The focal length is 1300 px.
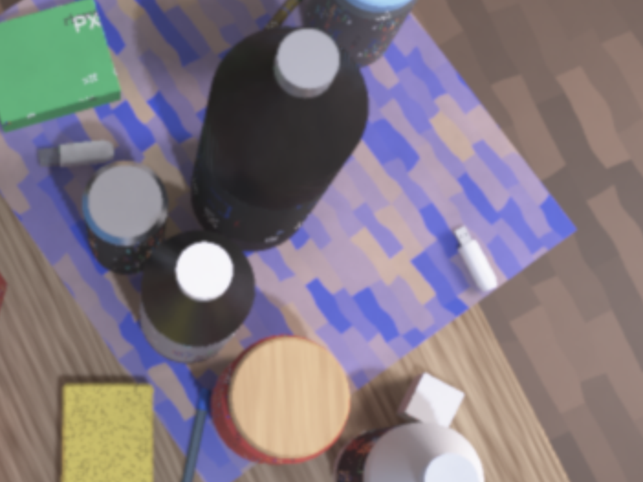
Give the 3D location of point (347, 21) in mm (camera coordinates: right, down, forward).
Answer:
(17, -145, 865)

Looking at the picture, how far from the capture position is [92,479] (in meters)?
0.86

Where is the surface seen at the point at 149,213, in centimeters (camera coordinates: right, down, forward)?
(-10.5, -1.7, 78.7)

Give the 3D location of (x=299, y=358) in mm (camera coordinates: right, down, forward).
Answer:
(-13, 71, 784)

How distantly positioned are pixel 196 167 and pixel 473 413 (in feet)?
0.89

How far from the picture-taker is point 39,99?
2.945ft

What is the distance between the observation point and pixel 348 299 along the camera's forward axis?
0.93 m

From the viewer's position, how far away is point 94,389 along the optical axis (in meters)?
0.87

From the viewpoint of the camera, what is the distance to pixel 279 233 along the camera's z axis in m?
0.87

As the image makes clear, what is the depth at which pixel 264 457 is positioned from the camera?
2.589ft

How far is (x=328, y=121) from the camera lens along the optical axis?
0.67 m

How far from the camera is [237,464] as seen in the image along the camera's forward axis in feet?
2.96

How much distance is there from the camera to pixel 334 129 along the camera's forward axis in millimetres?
681

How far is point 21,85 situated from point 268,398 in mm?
297
